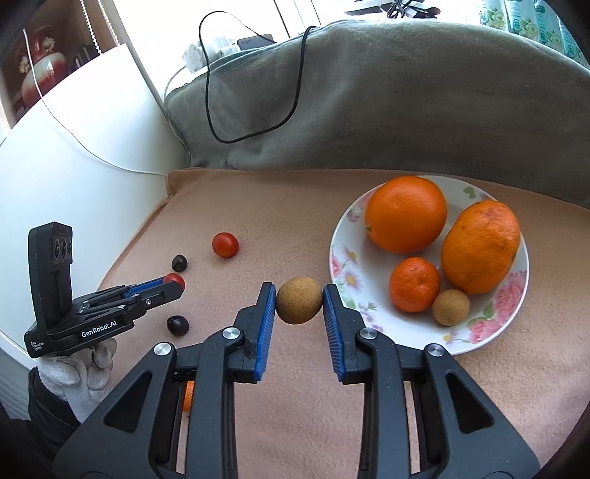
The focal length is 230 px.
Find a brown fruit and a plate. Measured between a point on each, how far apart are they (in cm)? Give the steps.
Brown fruit: at (298, 303), depth ≈ 10.8 cm
Plate: at (361, 268), depth ≈ 18.2 cm
Difference across the image ≈ 5.4 cm
Depth difference = 18.2 - 10.8 = 7.4 cm
Distance = sqrt(difference across the image^2 + depth difference^2) = sqrt(5.4^2 + 7.4^2) = 9.2 cm
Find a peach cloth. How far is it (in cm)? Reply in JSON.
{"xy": [298, 421], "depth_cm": 12.3}
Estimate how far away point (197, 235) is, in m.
0.321
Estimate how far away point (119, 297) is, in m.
0.181
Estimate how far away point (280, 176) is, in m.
0.334
